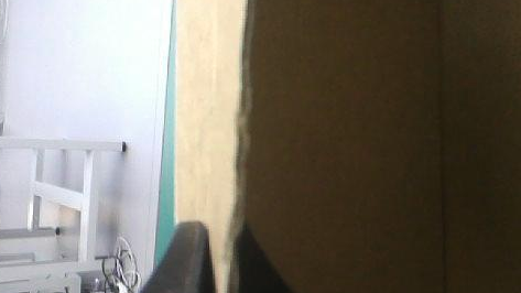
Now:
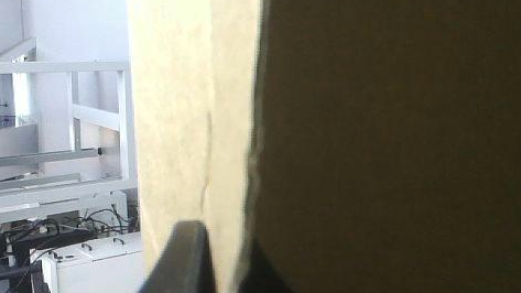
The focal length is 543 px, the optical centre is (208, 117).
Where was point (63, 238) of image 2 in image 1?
out of view
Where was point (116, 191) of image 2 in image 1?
[71, 273]
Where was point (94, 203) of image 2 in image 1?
[46, 285]
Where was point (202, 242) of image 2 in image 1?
on the gripper
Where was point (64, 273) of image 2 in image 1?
out of view
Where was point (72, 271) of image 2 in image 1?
out of view
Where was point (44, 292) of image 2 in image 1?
out of view
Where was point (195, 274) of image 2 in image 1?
on the gripper
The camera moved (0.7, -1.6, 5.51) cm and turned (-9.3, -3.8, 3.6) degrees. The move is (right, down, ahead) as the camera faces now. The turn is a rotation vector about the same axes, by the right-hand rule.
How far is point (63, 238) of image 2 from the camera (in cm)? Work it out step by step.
Same point in image 1: out of view, so can't triangulate
Depth ~ 255.2 cm
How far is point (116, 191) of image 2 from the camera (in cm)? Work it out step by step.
Same point in image 1: (71, 273)
Lens distortion: small
Without the rotation = (71, 273) rotated by (9.3, 3.8, -3.6) degrees = (119, 186)
Parallax in y = 186 - 191 = -5 px, too small to triangulate
Depth ~ 276.0 cm
